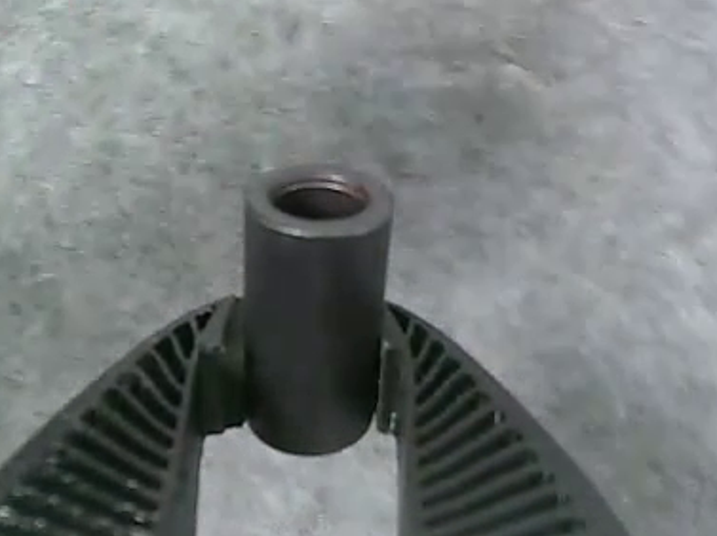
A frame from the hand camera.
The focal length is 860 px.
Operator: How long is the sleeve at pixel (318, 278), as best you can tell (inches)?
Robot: About 1.7 in, I think.
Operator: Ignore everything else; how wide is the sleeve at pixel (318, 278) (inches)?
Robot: Around 0.8 in across.
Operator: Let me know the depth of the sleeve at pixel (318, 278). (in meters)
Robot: Depth: 0.111 m.
